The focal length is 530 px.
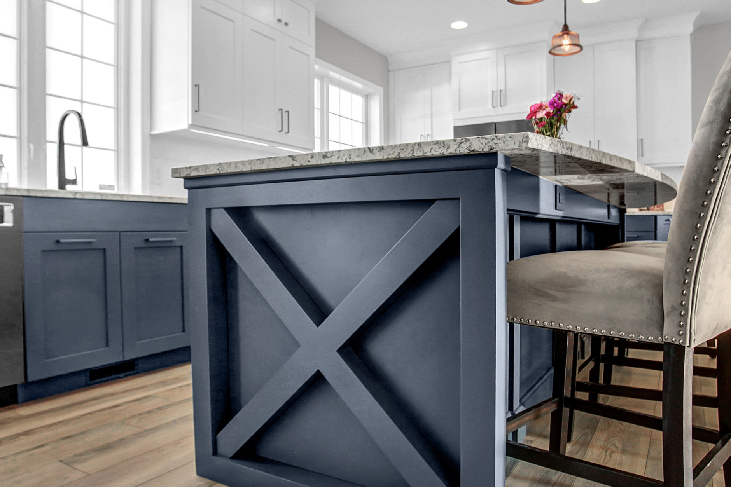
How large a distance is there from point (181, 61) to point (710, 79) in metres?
5.13

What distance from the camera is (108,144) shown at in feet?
10.9

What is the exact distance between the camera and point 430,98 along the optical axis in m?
6.31

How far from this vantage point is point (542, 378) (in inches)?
78.9

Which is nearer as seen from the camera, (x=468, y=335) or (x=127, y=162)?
(x=468, y=335)

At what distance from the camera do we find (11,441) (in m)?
1.68

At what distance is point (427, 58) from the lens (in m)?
6.26

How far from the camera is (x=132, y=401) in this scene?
214 centimetres

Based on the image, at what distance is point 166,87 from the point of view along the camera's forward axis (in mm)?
3384

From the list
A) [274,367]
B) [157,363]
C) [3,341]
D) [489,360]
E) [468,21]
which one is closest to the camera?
[489,360]

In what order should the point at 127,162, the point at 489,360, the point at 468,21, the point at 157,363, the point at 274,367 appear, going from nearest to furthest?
the point at 489,360 → the point at 274,367 → the point at 157,363 → the point at 127,162 → the point at 468,21

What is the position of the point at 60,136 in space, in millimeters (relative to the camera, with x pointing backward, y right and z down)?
(-2676, -1559, -542)

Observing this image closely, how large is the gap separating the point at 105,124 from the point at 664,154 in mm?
4982

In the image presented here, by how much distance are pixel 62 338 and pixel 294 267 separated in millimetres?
1485

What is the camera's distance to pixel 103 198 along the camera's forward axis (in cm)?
238

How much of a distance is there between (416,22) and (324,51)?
96 centimetres

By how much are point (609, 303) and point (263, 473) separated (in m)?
0.91

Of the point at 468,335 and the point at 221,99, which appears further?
the point at 221,99

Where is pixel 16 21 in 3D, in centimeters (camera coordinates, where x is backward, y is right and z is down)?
(-282, -186, -118)

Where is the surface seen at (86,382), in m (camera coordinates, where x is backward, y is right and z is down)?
(-2.33, -1.28, 0.64)

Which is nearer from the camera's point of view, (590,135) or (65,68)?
(65,68)

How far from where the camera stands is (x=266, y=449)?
137 centimetres

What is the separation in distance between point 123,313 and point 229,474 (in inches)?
53.7
